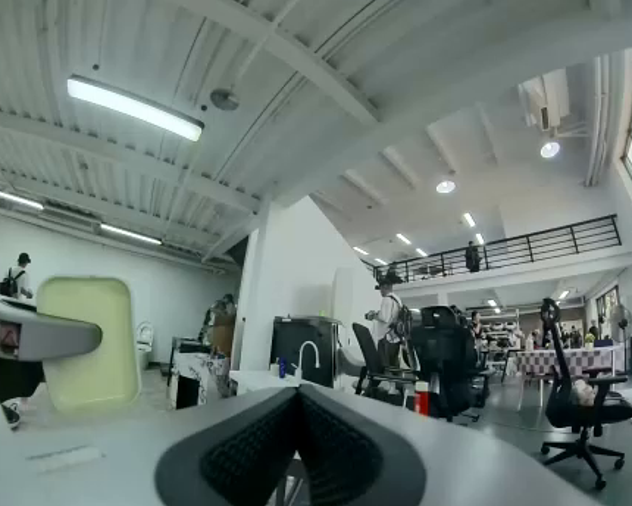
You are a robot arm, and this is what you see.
Q: Can you tell how far the spot at pixel (153, 146) is from the camera? Measure in feet. Return JSON.
A: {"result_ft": 6.5}
Q: Can you tell how far the spot at pixel (221, 230) is from the camera? Measure in feet. Return JSON.
A: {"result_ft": 12.8}
Q: Can you tell how far the spot at pixel (394, 303) is from the camera? Measure in feet. Return JSON.
A: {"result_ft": 10.0}
Q: Can you tell how far the spot at pixel (288, 205) is from the camera? Measure in feet. Return JSON.
A: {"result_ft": 8.5}
Q: Can you tell how far the spot at pixel (357, 108) is from the camera? Measure in feet. Return JSON.
A: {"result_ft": 4.7}
Q: Can you tell how far the spot at pixel (256, 131) is from the camera? Measure in feet. Return JSON.
A: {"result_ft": 6.2}
Q: What distance separates the spot at pixel (166, 202) from the camera? Measure in feet. Return JSON.
A: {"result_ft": 9.9}
